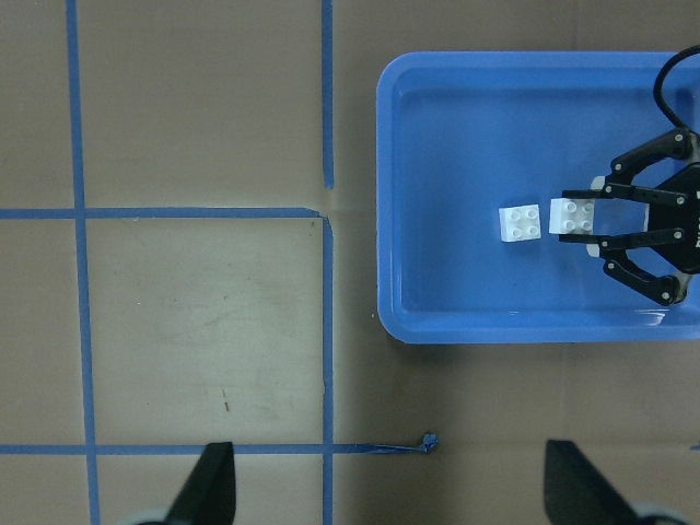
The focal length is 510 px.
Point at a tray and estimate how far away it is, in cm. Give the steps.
Pixel: (485, 131)
Edges: (536, 53), (539, 341)
Apparent size = √((539 - 536)² + (341 - 53)²) = 288 px
Real size ≈ 26.4 cm
Distance from the camera = focal length × real size / apparent size = 510 × 26.4 / 288 = 46.8 cm
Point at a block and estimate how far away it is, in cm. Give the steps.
Pixel: (518, 221)
Edges: (499, 225), (540, 221)
Apparent size = √((540 - 499)² + (225 - 221)²) = 41 px
Real size ≈ 3.7 cm
Distance from the camera = focal length × real size / apparent size = 510 × 3.7 / 41 = 46.0 cm
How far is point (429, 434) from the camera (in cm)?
51.6
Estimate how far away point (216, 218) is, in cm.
49.6
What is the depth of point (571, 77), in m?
0.473
